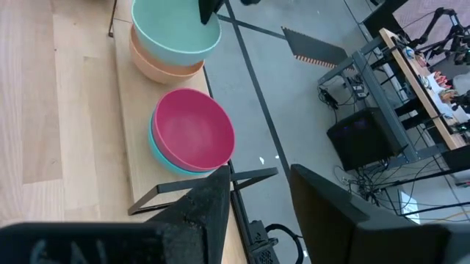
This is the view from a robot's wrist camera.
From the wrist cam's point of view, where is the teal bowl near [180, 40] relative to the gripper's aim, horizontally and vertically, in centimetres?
Move the gripper 12.4 cm to the left and 6.3 cm up.
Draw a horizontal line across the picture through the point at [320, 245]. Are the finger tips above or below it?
The finger tips appear above the point at [320, 245] in the picture.
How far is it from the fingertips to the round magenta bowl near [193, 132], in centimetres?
It's 34.5 cm.
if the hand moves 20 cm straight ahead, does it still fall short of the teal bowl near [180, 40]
yes
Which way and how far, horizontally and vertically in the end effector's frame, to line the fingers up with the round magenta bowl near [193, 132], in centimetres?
In the gripper frame, pointing the fingers straight at the round magenta bowl near [193, 132] calls for a shift of 9.0 cm to the left and 9.8 cm down.
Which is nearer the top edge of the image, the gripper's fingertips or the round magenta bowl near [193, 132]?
The round magenta bowl near [193, 132] is closer to the top edge than the gripper's fingertips.
